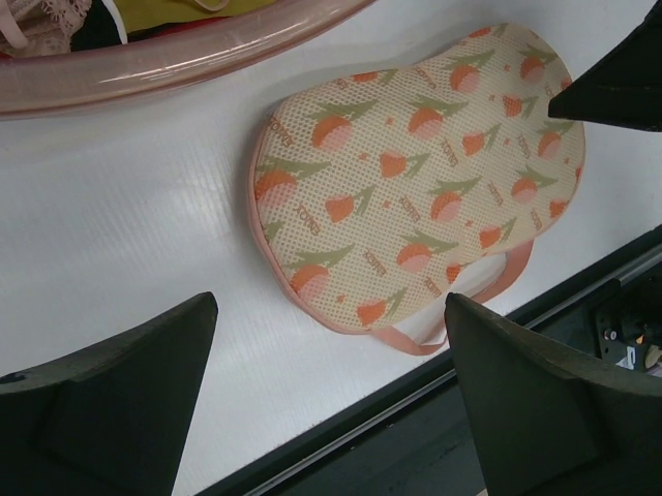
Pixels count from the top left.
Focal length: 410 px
whats closer to the camera pixel (355, 379) or pixel (174, 254)

pixel (174, 254)

Taking pixel (212, 218) as the closer one, how much farther is pixel (449, 460) (centimetres)? Digits only.

12

I want to know how far pixel (259, 293) is from the camera. Use centimetres. Digits only.

30

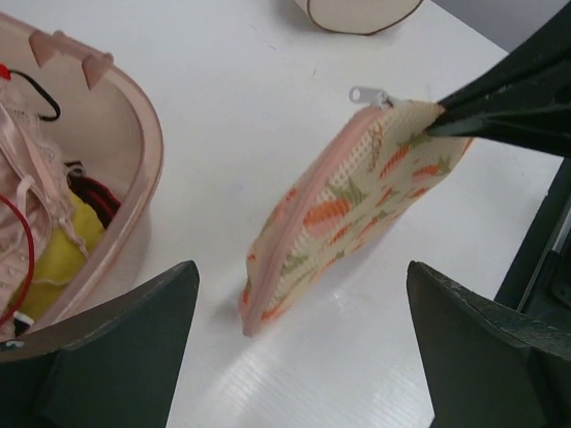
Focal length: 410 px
whats closer to the camera pixel (175, 295) or pixel (102, 121)

pixel (175, 295)

I want to know how far pixel (505, 390) is from the camera. Use centimetres. Digits only.

7

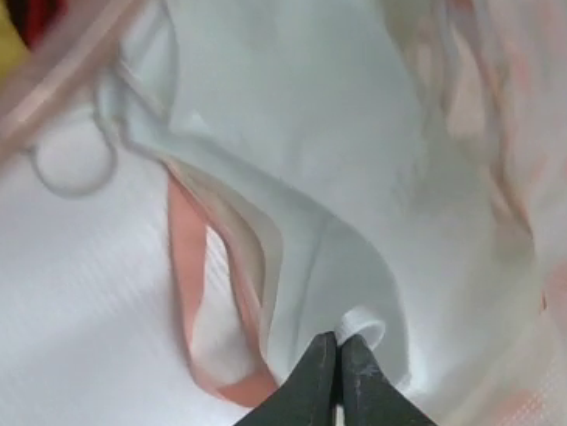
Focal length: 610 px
whats closer to the camera pixel (272, 415) or pixel (398, 122)

pixel (272, 415)

I want to know how far pixel (146, 316) is from the camera. Use centimetres. Digits only.

33

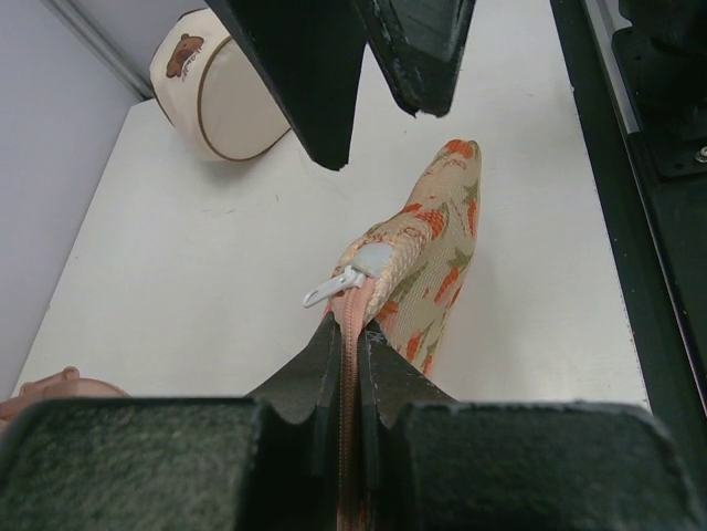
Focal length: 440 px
whats closer to the camera pixel (251, 195) or pixel (77, 196)

pixel (251, 195)

I want to know how far pixel (301, 107) is from the camera. Use centimetres. Digits only.

15

